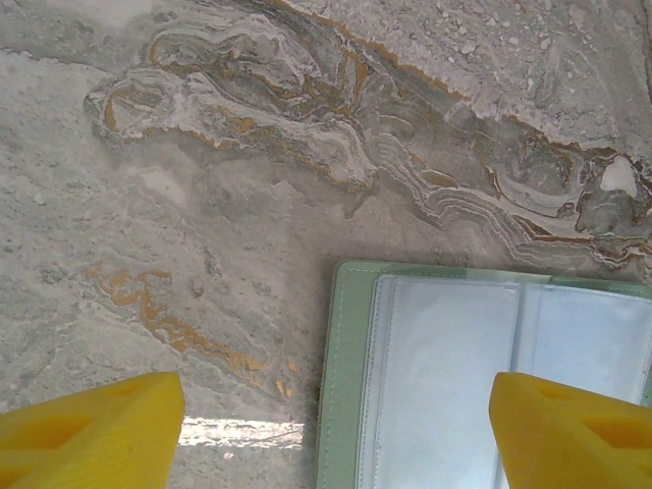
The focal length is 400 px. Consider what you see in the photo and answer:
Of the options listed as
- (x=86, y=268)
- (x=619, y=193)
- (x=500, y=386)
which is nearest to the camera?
(x=500, y=386)

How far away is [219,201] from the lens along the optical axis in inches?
5.77

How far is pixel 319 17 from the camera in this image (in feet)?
0.494

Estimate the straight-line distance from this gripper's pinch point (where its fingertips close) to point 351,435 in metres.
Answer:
0.084

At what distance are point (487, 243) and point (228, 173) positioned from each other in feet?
0.368

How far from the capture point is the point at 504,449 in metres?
0.086

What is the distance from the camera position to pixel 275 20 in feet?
0.482

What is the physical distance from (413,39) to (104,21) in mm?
113

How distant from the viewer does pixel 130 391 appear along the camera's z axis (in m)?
0.079

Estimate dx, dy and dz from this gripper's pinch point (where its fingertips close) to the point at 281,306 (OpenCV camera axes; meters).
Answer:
(-0.020, -0.012, 0.061)

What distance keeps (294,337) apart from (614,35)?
198 mm

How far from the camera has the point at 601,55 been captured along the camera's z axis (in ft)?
0.593

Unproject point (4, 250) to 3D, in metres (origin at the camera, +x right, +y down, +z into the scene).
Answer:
(-0.109, 0.002, 0.132)

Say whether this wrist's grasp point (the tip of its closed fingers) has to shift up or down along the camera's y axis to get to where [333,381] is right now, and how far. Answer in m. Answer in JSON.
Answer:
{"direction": "down", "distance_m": 0.020}

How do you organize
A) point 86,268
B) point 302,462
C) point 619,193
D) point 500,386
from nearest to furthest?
point 500,386, point 86,268, point 302,462, point 619,193

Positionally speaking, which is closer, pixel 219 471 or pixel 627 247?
pixel 219 471

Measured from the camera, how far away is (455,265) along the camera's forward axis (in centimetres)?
17.1

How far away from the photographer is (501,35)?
0.168 metres

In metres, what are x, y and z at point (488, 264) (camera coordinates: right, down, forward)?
(0.069, 0.008, 0.175)

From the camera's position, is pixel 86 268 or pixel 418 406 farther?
pixel 418 406

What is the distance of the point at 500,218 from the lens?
17.4 centimetres

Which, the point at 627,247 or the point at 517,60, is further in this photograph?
the point at 627,247

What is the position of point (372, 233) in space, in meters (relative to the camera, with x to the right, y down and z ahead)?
(0.017, -0.005, 0.161)

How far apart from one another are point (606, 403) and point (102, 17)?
0.177m

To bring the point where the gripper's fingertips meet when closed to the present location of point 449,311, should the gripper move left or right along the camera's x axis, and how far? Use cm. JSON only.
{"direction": "right", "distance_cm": 4.9}

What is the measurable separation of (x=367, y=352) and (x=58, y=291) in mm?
115
